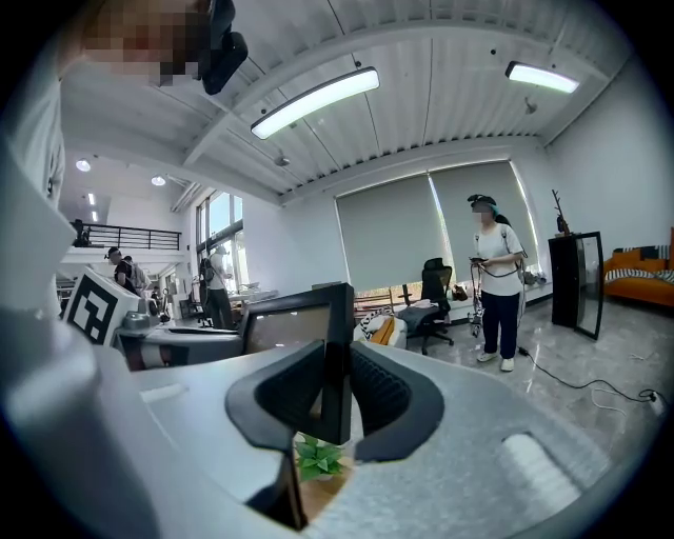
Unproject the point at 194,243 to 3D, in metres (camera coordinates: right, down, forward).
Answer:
(-5.399, -0.724, 4.771)

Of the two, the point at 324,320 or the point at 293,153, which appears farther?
the point at 293,153

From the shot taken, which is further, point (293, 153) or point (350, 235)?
point (350, 235)

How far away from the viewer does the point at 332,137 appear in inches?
67.90

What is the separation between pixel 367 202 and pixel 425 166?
1.17 metres

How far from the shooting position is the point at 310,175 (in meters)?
2.49

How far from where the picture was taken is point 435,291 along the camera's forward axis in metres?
1.95

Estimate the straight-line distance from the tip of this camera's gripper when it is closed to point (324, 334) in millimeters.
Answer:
6

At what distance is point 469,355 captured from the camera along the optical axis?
126.0 cm

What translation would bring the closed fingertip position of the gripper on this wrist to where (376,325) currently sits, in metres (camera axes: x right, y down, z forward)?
(0.465, 0.683, 1.641)

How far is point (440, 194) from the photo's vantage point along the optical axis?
219.1cm

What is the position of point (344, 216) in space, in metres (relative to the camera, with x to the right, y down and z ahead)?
(0.137, -0.832, 2.757)

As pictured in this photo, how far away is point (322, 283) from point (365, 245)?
100.2cm

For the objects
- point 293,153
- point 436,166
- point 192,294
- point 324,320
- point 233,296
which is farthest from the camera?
point 192,294

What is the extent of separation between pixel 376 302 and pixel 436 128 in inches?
108.96

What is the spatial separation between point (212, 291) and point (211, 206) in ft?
13.06

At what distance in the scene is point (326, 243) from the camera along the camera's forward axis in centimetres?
276.2

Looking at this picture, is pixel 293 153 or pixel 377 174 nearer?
pixel 293 153

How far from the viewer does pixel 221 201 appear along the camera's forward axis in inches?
168.27

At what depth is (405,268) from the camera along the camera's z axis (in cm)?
243.6

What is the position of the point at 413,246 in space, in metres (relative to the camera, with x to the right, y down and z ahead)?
(1.220, -0.257, 2.389)

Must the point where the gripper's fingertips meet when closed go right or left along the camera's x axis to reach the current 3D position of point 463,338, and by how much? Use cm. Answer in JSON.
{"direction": "right", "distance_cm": 162.6}

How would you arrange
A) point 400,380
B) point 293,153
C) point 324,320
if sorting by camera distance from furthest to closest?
1. point 293,153
2. point 324,320
3. point 400,380

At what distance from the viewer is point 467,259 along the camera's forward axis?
207.0cm

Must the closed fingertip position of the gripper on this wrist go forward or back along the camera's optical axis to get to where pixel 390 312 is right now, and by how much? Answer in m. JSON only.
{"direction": "forward", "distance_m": 1.856}

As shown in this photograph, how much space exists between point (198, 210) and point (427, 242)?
24.710 feet

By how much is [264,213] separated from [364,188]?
84.77 inches
